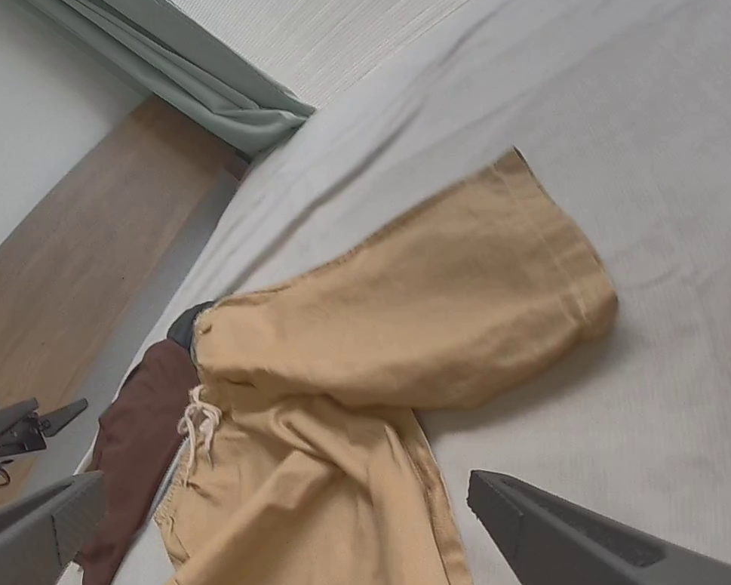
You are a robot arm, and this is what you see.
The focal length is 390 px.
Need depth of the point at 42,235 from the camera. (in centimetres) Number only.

83.3

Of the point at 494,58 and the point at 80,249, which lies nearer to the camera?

point at 494,58

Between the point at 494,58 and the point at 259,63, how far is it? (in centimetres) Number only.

92.0

